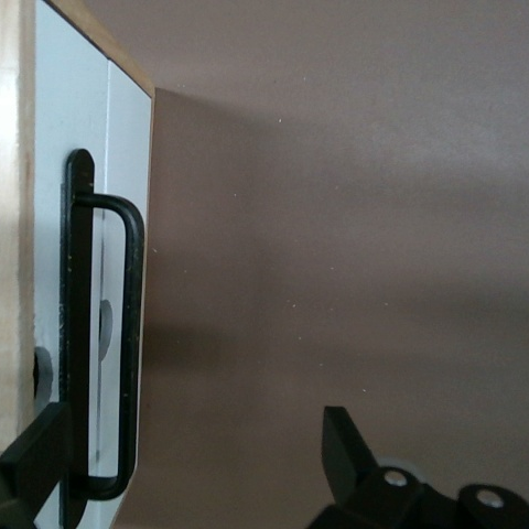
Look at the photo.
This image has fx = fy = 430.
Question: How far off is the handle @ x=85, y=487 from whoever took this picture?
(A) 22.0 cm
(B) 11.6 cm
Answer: A

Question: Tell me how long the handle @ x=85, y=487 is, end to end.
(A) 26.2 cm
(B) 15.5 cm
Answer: B

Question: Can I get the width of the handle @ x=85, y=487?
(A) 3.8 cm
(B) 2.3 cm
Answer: A

